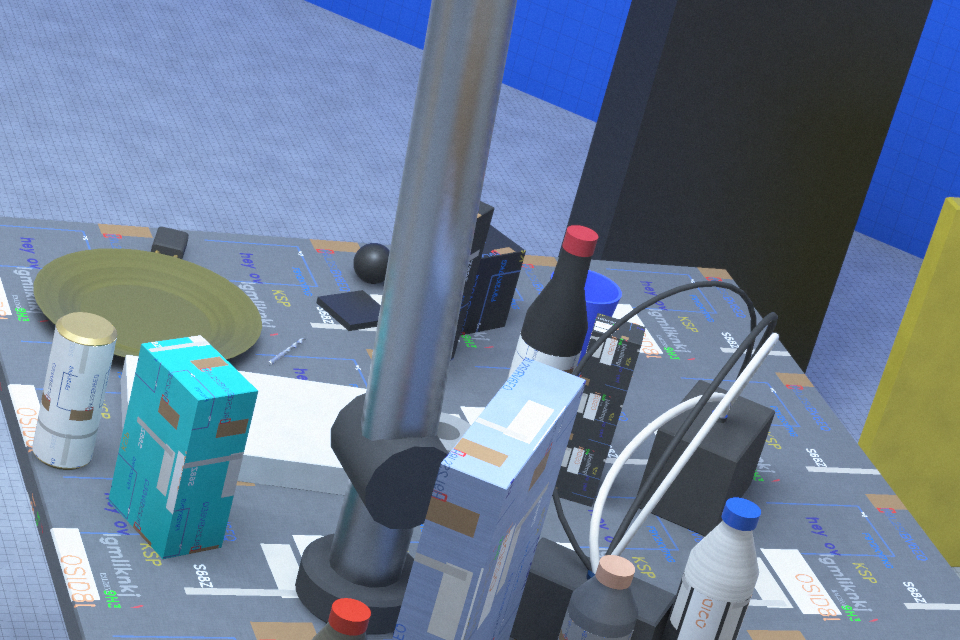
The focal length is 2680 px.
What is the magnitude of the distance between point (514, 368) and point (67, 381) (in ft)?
1.481

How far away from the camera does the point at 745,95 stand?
12.255ft

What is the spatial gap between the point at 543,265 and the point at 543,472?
89.5 centimetres

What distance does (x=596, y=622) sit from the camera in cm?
217.7

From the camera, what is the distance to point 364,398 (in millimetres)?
2222

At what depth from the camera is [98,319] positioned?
2321 mm

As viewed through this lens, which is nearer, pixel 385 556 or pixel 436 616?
pixel 436 616

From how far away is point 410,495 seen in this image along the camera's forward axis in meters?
2.186

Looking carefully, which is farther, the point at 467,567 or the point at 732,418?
the point at 732,418

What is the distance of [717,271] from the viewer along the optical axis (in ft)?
9.968

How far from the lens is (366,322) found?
106.69 inches

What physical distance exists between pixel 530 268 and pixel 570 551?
0.682 meters

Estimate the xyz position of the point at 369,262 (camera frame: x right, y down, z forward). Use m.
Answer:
(-0.114, -0.060, 2.777)

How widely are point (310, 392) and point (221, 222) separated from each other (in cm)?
187.8

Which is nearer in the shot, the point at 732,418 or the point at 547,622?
the point at 547,622

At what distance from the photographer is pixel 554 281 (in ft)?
8.192

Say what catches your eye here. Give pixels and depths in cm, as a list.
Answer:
- plate (149, 299): 264.9 cm
- can (74, 390): 230.6 cm

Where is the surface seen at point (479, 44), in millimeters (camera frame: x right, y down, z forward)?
(0, -206, 2002)
